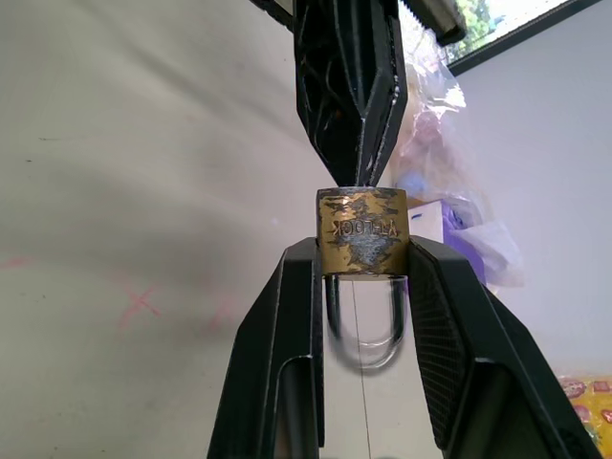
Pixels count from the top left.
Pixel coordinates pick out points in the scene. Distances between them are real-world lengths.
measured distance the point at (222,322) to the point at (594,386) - 0.416 m
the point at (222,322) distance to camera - 0.219 m
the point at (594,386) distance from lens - 0.399 m
